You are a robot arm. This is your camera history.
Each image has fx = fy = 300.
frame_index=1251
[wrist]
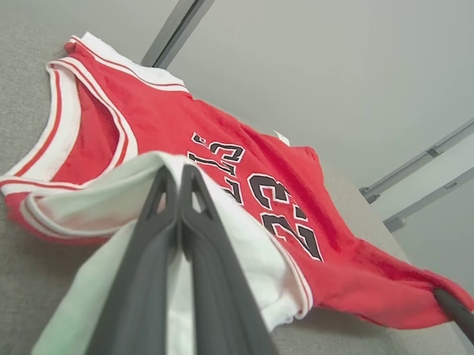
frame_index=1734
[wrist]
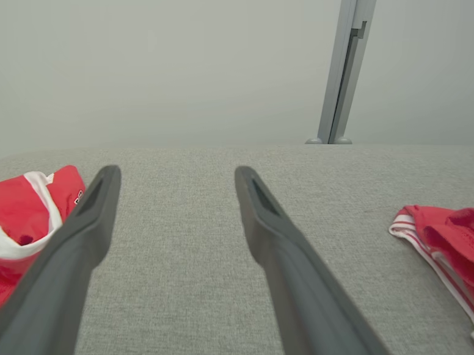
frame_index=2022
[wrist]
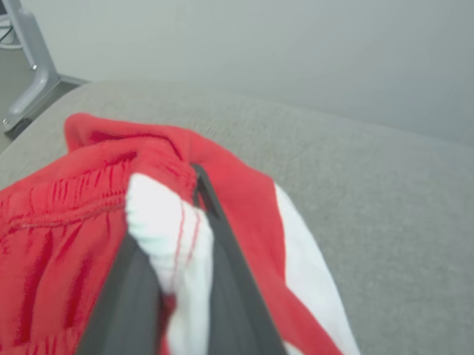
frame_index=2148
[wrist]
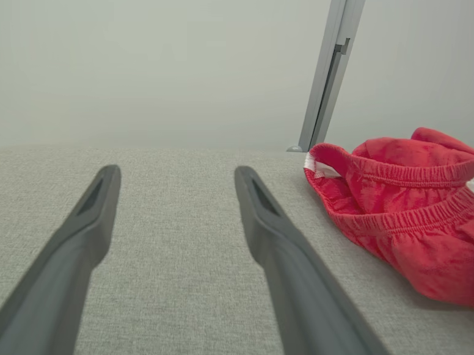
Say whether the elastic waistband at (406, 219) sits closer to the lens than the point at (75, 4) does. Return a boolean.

true

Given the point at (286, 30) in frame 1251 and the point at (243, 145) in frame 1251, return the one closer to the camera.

It looks like the point at (243, 145) in frame 1251 is nearer.

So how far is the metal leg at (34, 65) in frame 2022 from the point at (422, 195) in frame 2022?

Just about 89.0 centimetres.

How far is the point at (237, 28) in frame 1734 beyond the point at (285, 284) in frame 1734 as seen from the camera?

It's 55.0 centimetres deeper.

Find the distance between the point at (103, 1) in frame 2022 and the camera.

52.5 centimetres.

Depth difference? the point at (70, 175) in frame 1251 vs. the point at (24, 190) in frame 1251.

2.8 centimetres behind.

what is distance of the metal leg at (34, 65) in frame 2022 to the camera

Estimated at 71.7 centimetres.

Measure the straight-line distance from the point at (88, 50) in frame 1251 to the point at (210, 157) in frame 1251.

Close to 17.0 centimetres.

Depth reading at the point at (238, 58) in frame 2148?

The depth is 67.2 centimetres.

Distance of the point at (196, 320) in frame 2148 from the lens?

The depth is 21.8 centimetres.

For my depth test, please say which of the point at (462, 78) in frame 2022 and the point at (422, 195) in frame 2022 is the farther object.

My answer is the point at (462, 78) in frame 2022.

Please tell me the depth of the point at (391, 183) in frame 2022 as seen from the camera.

Roughly 24.2 centimetres from the viewpoint.

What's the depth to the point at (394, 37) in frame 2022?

Roughly 47.2 centimetres.

